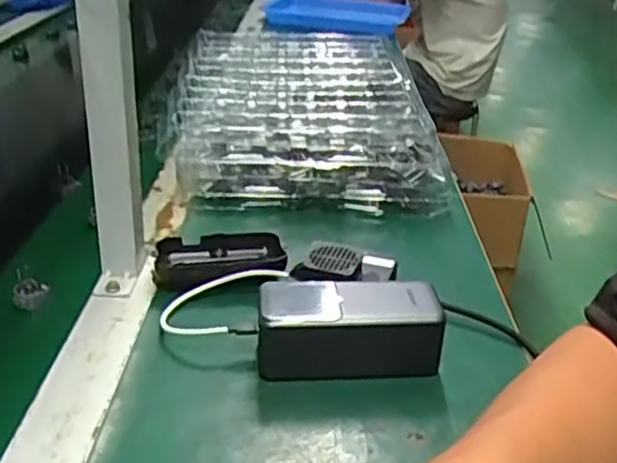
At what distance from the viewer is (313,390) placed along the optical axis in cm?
48.4

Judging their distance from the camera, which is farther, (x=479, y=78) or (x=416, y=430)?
(x=479, y=78)

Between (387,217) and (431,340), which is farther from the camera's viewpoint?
(387,217)

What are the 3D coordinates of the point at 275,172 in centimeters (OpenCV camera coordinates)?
(-3.3, -6.1, 71.2)

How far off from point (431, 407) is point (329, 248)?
15.8 cm

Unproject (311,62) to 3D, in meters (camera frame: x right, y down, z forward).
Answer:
(0.004, -0.227, 0.927)

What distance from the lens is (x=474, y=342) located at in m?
0.52

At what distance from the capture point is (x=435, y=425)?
0.45 metres

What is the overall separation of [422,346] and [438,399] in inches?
1.46

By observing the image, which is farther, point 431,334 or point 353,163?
point 353,163

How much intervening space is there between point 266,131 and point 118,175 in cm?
21.0

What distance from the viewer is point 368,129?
0.74 m

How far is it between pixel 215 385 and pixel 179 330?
0.05 m

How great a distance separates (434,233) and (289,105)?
0.757ft

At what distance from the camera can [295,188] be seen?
71.6 centimetres

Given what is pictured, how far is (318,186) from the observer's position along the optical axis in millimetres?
717

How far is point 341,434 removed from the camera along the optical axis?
445mm

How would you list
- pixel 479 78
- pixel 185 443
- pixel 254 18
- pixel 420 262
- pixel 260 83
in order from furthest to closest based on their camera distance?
pixel 479 78
pixel 254 18
pixel 260 83
pixel 420 262
pixel 185 443

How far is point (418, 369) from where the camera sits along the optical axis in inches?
19.35

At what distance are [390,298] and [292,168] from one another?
10.15 inches

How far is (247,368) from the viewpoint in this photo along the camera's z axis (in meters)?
0.50

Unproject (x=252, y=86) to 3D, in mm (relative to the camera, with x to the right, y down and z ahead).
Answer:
(-68, -176, 844)

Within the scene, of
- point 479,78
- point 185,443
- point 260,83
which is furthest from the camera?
point 479,78
